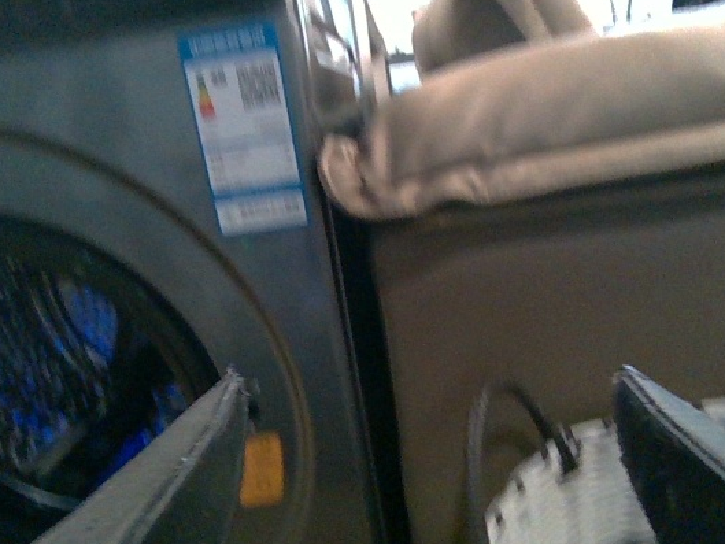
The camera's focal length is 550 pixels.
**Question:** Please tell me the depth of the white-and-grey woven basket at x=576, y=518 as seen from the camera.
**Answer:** 0.421 meters.

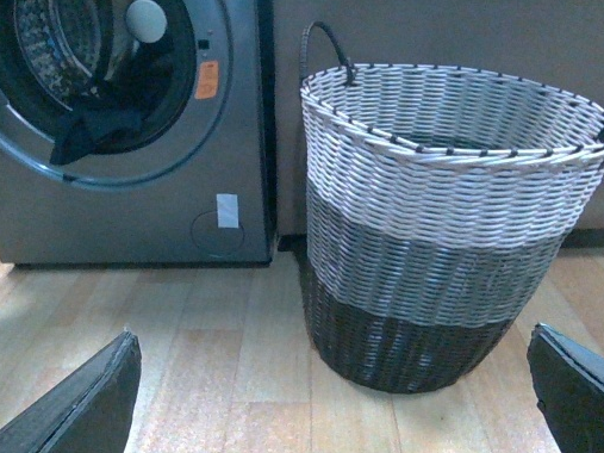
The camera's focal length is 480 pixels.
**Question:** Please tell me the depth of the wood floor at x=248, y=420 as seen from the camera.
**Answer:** 0.701 meters.

